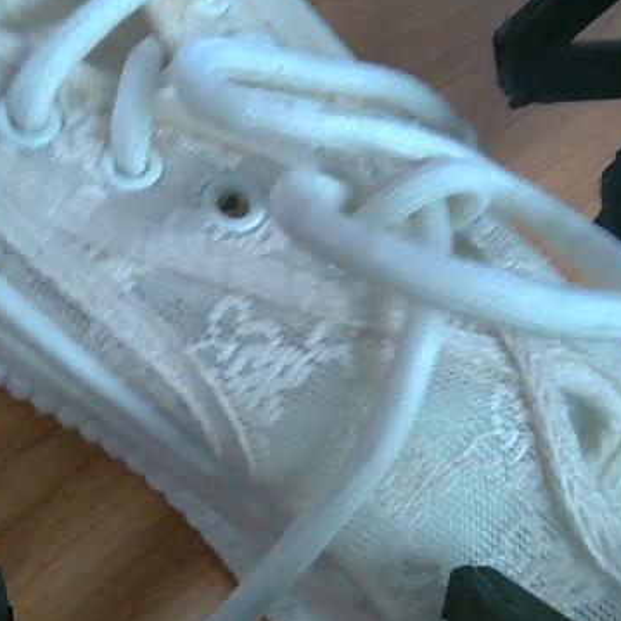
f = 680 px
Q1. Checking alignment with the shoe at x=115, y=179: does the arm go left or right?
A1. left

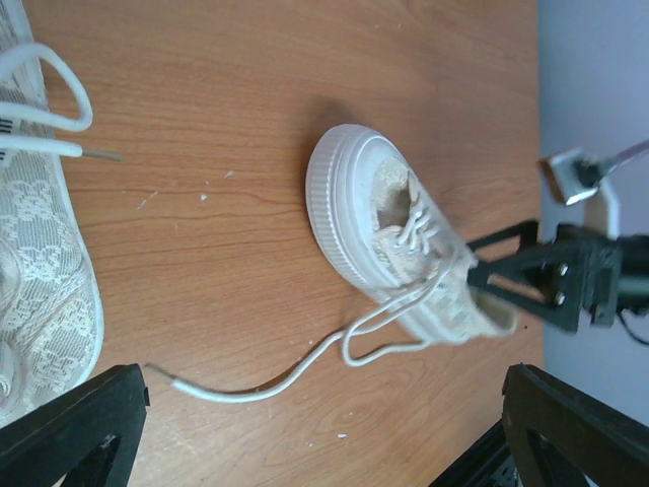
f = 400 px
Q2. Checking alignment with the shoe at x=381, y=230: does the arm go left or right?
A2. right

